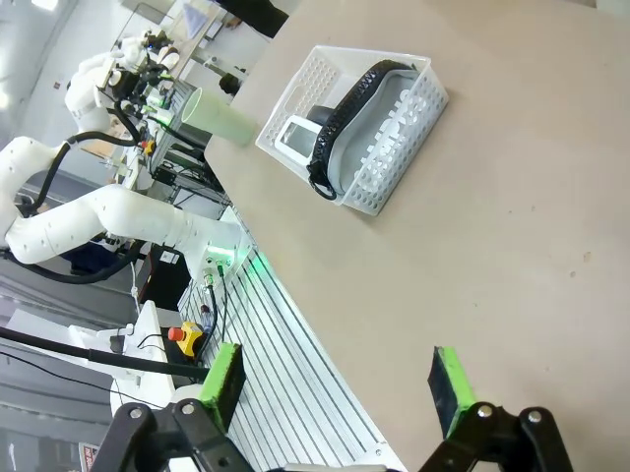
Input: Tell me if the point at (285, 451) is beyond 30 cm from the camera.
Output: yep
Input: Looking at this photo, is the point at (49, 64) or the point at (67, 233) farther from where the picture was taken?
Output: the point at (49, 64)
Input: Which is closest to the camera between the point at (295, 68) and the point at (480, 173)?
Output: the point at (480, 173)
